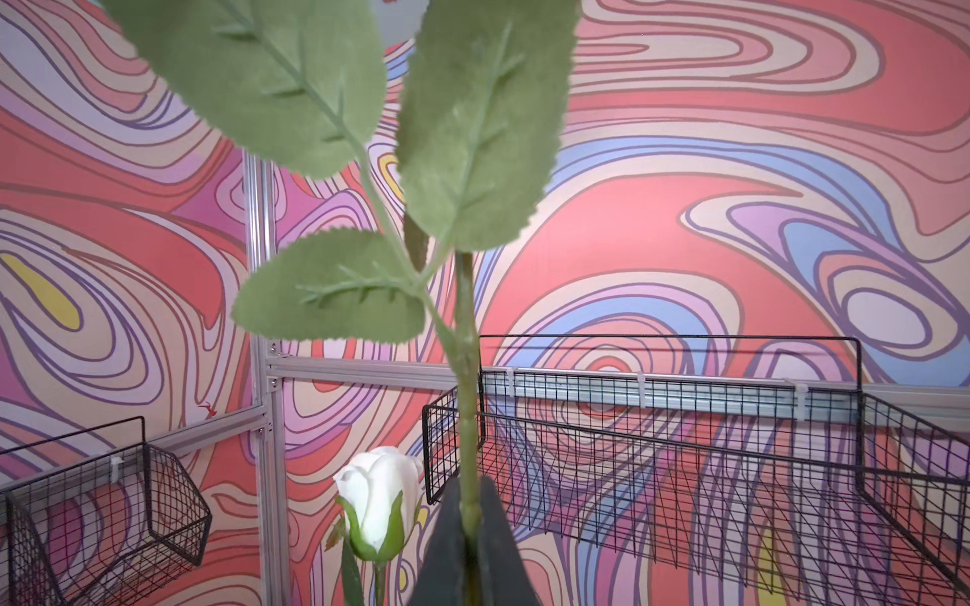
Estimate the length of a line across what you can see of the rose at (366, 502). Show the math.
True span ≈ 4.8 cm
Opposite edges: (337, 500), (416, 506)
Apparent span = √((416 − 337)² + (506 − 500)²) = 79 px
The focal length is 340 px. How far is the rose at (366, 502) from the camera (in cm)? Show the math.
Depth = focal length × true span ÷ apparent span = 340 × 4.8 ÷ 79 = 20.7 cm
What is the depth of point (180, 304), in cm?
53.1
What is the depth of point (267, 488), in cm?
63.1
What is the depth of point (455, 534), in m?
0.072
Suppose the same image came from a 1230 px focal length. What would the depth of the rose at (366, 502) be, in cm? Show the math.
Depth = focal length × true span ÷ apparent span = 1230 × 4.8 ÷ 79 = 74.7 cm
